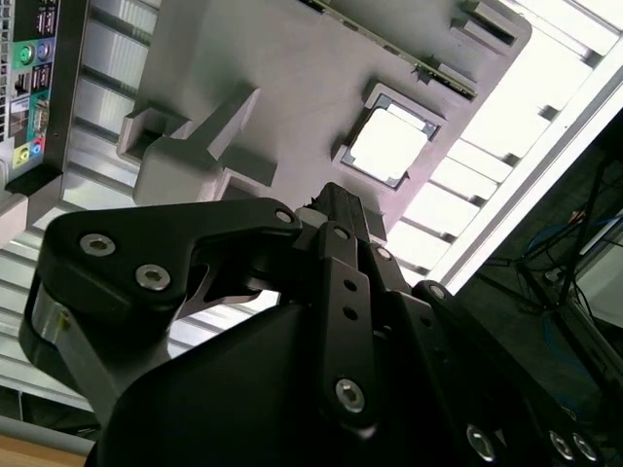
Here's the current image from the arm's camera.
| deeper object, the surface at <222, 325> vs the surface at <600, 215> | surface at <600, 215> |
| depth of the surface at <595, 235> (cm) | 100.8 |
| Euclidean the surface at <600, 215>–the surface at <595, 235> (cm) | 23.3 |
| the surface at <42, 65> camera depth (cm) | 24.0 |
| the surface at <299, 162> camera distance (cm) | 29.2 |
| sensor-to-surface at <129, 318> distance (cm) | 7.0 |
